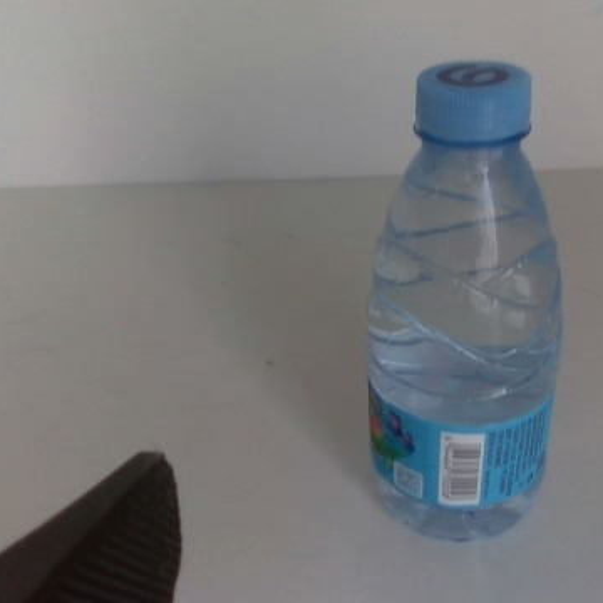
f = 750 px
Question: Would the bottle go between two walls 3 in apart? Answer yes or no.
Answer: Yes.

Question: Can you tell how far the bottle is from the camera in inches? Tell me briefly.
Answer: 8.4 in.

